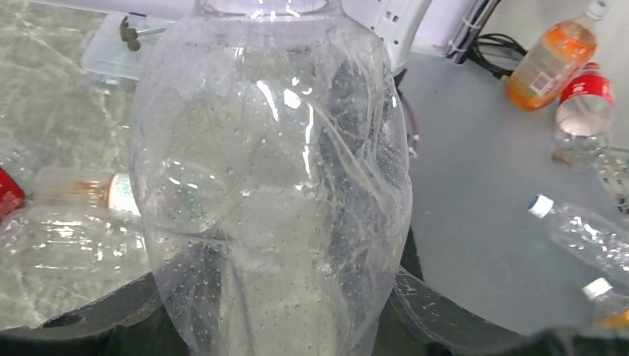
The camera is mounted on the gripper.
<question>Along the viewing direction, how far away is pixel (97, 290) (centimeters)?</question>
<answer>I'd say 45.3 cm.</answer>
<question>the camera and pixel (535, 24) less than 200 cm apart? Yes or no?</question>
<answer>yes</answer>
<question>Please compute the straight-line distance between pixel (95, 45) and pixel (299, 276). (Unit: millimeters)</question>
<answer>Around 670 mm, point to point.</answer>
